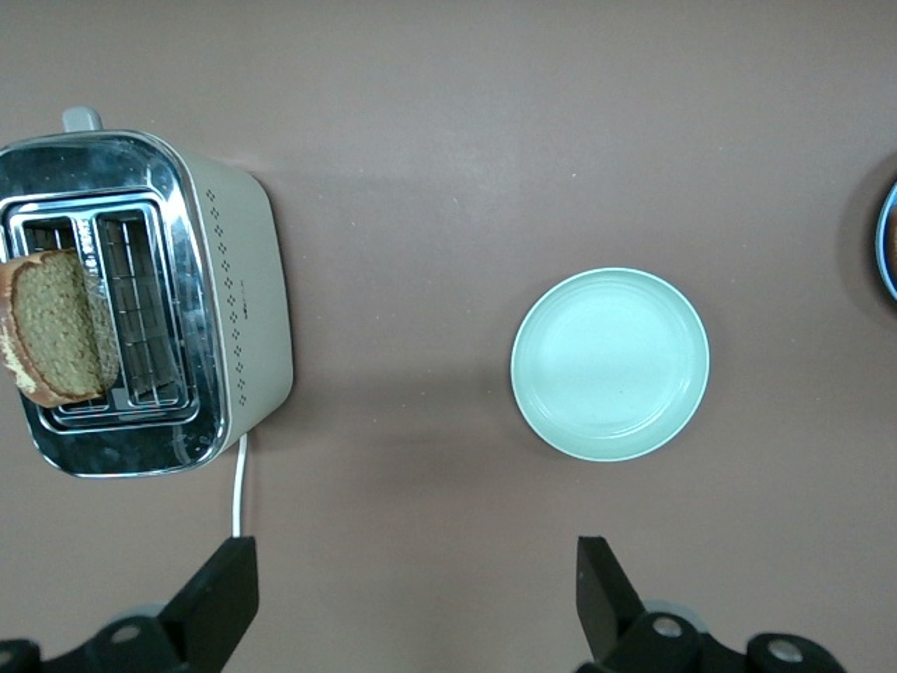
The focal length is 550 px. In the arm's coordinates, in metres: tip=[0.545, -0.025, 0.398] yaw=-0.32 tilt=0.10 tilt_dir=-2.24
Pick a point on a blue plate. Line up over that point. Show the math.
Blue plate: at (611, 351)
Where the gripper would land: (456, 332)
Gap right in the picture ≈ 0.161 m
Gap up in the picture ≈ -0.021 m
Picture right, in the arm's axes = (cos(yaw), sin(yaw)) = (cos(-0.32), sin(-0.32)) = (0.949, -0.315)
Picture up, in the arm's axes = (-sin(yaw), cos(yaw)) = (0.315, 0.949)
Move = gap right * picture right + gap up * picture up = 0.161 * (0.949, -0.315) + (-0.021) * (0.315, 0.949) = (0.146, -0.071) m
Goal = tip + move = (0.545, -0.025) + (0.146, -0.071) = (0.691, -0.096) m
Distance to move = sqrt(0.146^2 + (-0.071)^2) = 0.162 m
Lined up already (within 0.02 m)? 0.162 >= 0.02, so no
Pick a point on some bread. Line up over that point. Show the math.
Bread: at (53, 318)
Where the gripper would land: (456, 332)
Gap right in the picture ≈ -0.265 m
Gap up in the picture ≈ 0.046 m
Picture right, in the arm's axes = (cos(yaw), sin(yaw)) = (cos(-0.32), sin(-0.32)) = (0.949, -0.315)
Picture up, in the arm's axes = (-sin(yaw), cos(yaw)) = (0.315, 0.949)
Move = gap right * picture right + gap up * picture up = -0.265 * (0.949, -0.315) + 0.046 * (0.315, 0.949) = (-0.237, 0.127) m
Goal = tip + move = (0.545, -0.025) + (-0.237, 0.127) = (0.308, 0.102) m
Distance to move = sqrt((-0.237)^2 + 0.127^2) = 0.269 m
Lined up already (within 0.02 m)? 0.269 >= 0.02, so no
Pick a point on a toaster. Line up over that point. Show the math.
Toaster: at (170, 227)
Where the gripper would land: (456, 332)
Gap right in the picture ≈ -0.190 m
Gap up in the picture ≈ 0.106 m
Picture right, in the arm's axes = (cos(yaw), sin(yaw)) = (cos(-0.32), sin(-0.32)) = (0.949, -0.315)
Picture up, in the arm's axes = (-sin(yaw), cos(yaw)) = (0.315, 0.949)
Move = gap right * picture right + gap up * picture up = -0.190 * (0.949, -0.315) + 0.106 * (0.315, 0.949) = (-0.147, 0.160) m
Goal = tip + move = (0.545, -0.025) + (-0.147, 0.160) = (0.398, 0.135) m
Distance to move = sqrt((-0.147)^2 + 0.160^2) = 0.217 m
Lined up already (within 0.02 m)? 0.217 >= 0.02, so no
